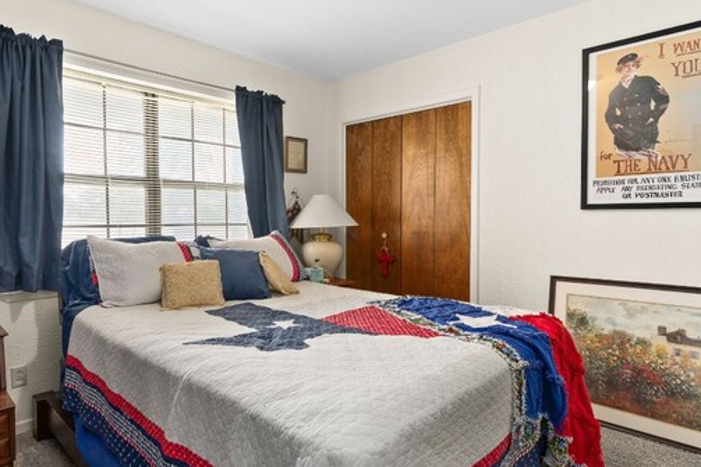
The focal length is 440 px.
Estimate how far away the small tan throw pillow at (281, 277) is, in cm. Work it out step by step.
Endpoints: (259, 253), (295, 294)
Physical span: about 34.7 cm
Span in the image = sqrt((295 - 259)^2 + (294 - 253)^2) = 55 px
Depth = focal length * physical span / span in the image = 440 * 34.7 / 55 = 277.6 cm
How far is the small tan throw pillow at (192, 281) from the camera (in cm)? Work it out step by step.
Endpoints: (161, 284), (222, 284)
Physical span: about 33.2 cm
Span in the image = 222 - 161 = 61 px
Depth = focal length * physical span / span in the image = 440 * 33.2 / 61 = 239.5 cm
